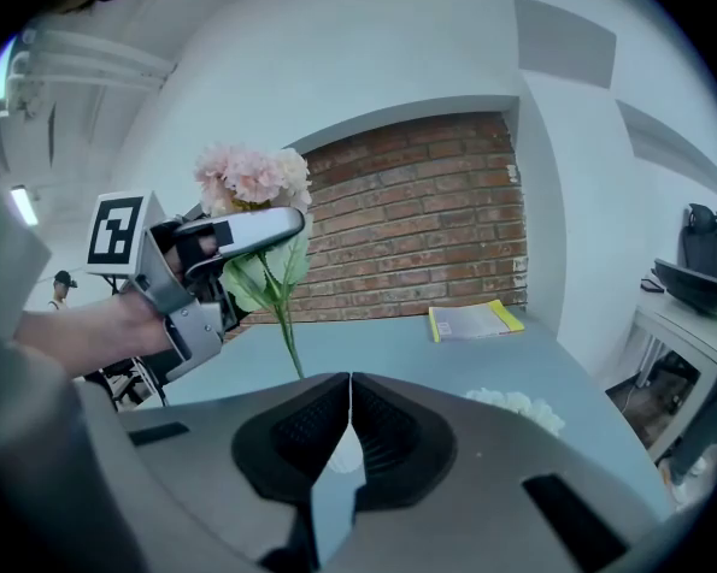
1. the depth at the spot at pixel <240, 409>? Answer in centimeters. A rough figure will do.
Approximately 5 centimeters.
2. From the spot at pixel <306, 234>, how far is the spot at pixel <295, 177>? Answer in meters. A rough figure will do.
Approximately 0.05 meters.
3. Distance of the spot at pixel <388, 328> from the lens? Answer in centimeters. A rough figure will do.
Approximately 62 centimeters.
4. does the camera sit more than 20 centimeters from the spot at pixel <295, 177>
No.
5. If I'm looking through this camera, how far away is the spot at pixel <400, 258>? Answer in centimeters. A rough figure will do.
Approximately 62 centimeters.
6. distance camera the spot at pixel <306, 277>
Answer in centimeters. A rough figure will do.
Approximately 74 centimeters.
